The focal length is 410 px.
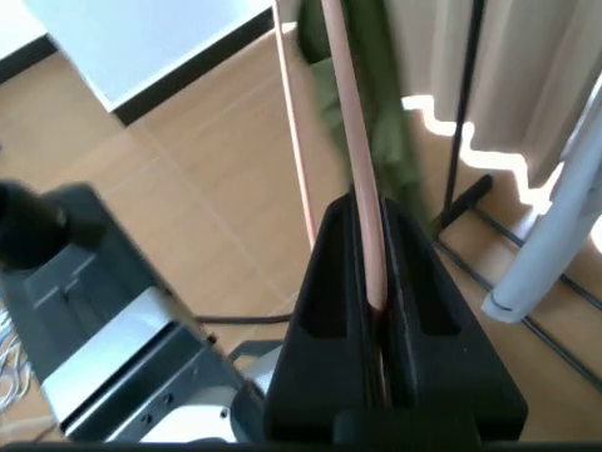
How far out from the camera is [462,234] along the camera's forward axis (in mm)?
1053

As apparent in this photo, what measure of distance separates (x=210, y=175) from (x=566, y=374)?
1165 millimetres

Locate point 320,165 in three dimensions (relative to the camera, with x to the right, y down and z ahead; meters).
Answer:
(0.063, -0.190, 1.267)

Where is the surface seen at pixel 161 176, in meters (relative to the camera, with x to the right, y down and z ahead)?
(-0.483, -0.174, 1.466)

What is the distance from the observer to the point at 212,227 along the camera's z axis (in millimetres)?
1314

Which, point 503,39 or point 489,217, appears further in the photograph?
point 489,217

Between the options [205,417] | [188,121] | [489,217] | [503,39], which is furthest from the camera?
[188,121]

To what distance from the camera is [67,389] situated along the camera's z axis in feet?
1.25

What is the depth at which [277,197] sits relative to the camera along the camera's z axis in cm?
128.4

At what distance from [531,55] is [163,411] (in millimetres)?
854

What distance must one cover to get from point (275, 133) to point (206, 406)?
1.12 meters

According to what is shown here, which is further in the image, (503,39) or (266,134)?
(266,134)

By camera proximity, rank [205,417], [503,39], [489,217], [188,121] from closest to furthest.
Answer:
[205,417] → [503,39] → [489,217] → [188,121]

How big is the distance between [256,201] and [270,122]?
0.30 meters

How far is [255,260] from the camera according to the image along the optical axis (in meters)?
1.23

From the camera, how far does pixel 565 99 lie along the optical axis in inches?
31.83

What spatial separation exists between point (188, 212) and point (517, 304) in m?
1.01

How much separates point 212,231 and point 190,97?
0.60 m

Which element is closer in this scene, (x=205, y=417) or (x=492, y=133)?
(x=205, y=417)

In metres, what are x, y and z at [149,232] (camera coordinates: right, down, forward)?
(-0.488, 0.021, 1.373)

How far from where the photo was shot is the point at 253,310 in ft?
3.81

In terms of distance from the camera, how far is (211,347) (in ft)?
1.34

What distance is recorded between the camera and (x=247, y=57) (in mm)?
1590
